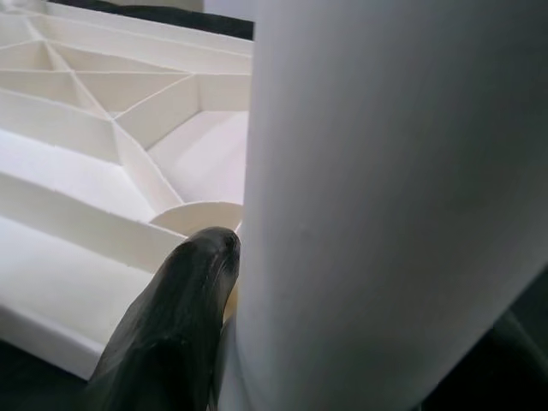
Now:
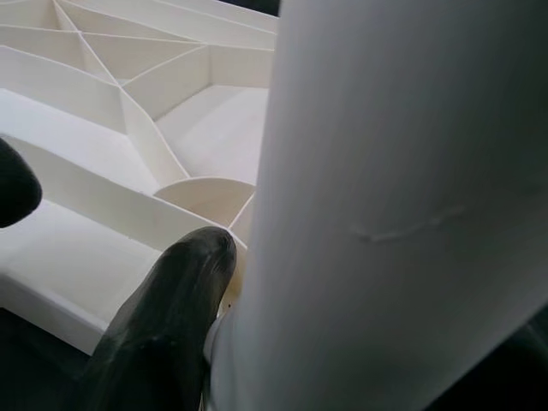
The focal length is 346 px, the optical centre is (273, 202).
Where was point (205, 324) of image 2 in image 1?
on the gripper
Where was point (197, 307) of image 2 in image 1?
on the gripper
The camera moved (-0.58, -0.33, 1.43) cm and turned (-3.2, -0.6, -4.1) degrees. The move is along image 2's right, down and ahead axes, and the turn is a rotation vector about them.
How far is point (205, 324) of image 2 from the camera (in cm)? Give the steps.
In image 1: it moves with the camera, so can't triangulate
Estimated depth ≈ 6.3 cm
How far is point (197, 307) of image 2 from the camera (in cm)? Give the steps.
In image 1: it moves with the camera, so can't triangulate
Estimated depth ≈ 6.2 cm
